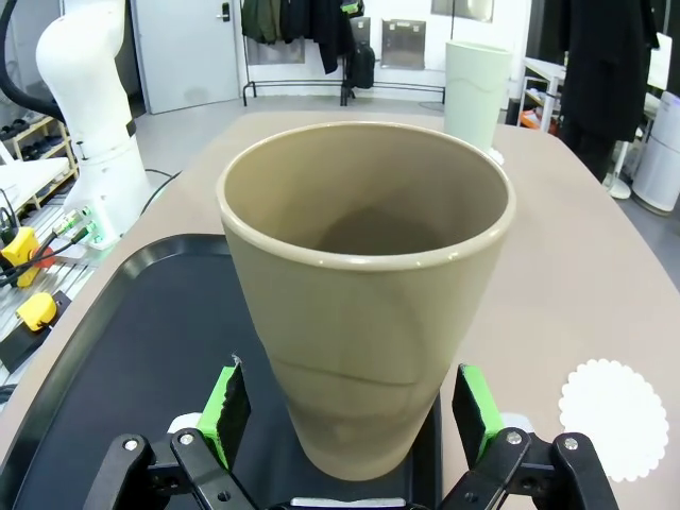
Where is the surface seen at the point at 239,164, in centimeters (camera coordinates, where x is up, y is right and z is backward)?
(3.1, -3.1, -11.2)

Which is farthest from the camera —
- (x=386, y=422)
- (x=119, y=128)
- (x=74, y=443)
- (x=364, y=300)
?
(x=119, y=128)

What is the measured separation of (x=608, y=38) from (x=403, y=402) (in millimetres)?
1935

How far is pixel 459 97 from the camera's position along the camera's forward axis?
0.437 metres

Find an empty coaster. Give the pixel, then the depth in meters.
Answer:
(614, 407), 0.207 meters

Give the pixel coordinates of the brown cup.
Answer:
[367, 288]

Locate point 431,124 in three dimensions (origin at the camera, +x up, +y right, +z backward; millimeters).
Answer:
(237, 148, -604)

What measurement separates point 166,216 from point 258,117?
1.071 feet

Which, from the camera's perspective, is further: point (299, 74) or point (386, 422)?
point (299, 74)

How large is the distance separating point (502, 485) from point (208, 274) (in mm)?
287

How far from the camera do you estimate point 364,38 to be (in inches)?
128.30

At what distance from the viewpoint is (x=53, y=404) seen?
20.3 cm

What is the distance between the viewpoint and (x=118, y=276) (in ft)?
0.974

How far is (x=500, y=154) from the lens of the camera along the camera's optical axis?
513 millimetres

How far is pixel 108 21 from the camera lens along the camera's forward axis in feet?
1.334

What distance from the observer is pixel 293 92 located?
12.051ft

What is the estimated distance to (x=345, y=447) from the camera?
0.481 ft

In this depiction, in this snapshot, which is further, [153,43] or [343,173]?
[153,43]

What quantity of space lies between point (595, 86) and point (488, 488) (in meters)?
1.976
